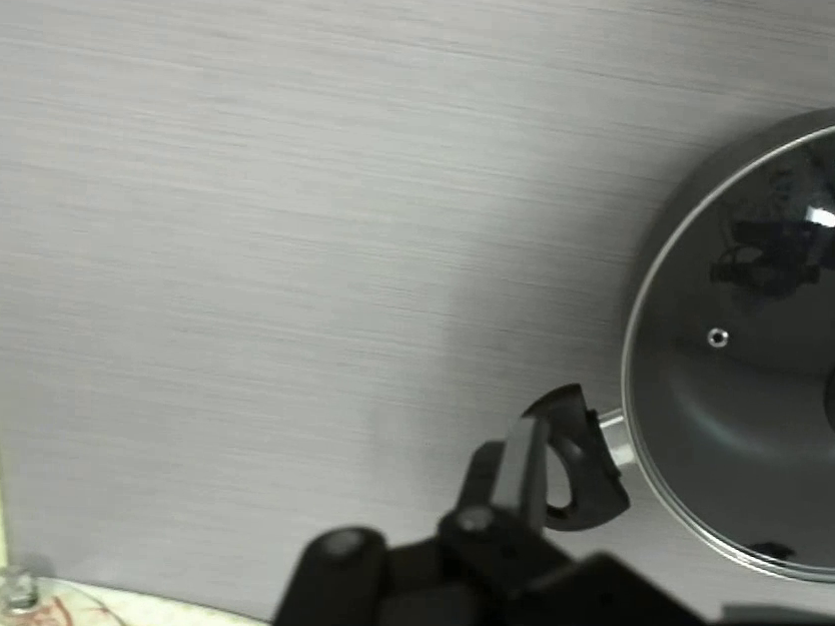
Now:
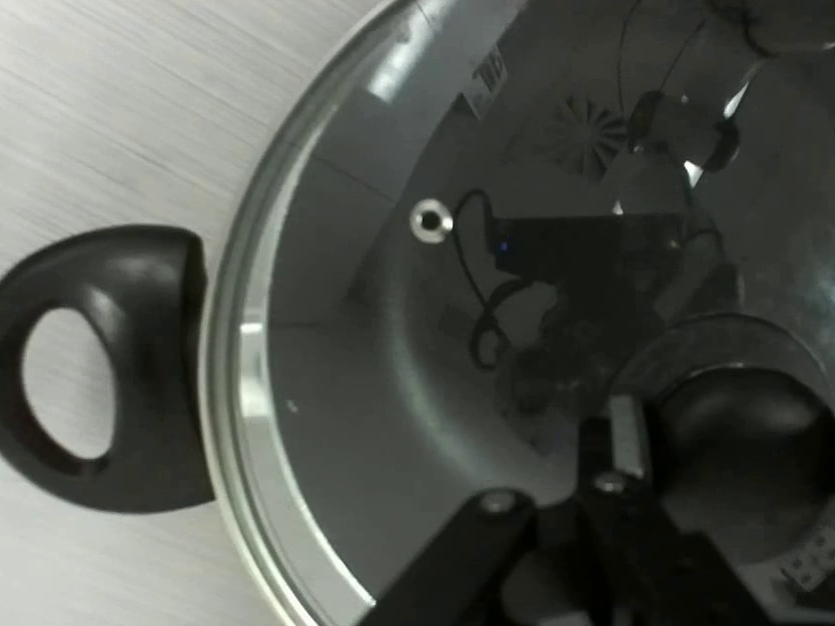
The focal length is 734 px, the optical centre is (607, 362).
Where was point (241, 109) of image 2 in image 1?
[546, 281]
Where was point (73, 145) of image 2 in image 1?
[466, 332]
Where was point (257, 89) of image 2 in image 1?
[551, 266]
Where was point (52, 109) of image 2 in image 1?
[451, 317]
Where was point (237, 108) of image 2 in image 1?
[544, 281]
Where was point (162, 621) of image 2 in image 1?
hidden
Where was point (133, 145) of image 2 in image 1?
[496, 321]
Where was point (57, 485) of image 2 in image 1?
[557, 523]
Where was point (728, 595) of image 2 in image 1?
on the gripper
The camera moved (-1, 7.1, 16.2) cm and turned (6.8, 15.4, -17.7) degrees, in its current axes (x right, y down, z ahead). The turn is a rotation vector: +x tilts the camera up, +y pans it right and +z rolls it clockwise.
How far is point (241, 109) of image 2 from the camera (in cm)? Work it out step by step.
Same point in image 1: (546, 281)
Lens distortion: small
With the camera's turn undone = (546, 281) rotated by (-6.8, -15.4, 17.7) degrees = (358, 319)
Shift in y = 319 − 109 = 210 px
Pixels from centre = 319 − 362 = -43 px
Depth = (focal length × move down − pixels from centre × move ahead) / shift = (734 × 7.1 − (-43) × 16.2) / 210 = (5211.4 − (-696.6)) / 210 = 5908 / 210 = 28.1 cm
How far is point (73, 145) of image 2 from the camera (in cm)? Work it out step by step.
Same point in image 1: (466, 332)
Lens distortion: small
With the camera's turn undone = (466, 332) rotated by (-6.8, -15.4, 17.7) degrees = (252, 342)
Shift in y = 342 − 145 = 197 px
Pixels from centre = 342 − 362 = -20 px
Depth = (focal length × move down − pixels from centre × move ahead) / shift = (734 × 7.1 − (-20) × 16.2) / 197 = (5211.4 − (-324)) / 197 = 5535.4 / 197 = 28.1 cm
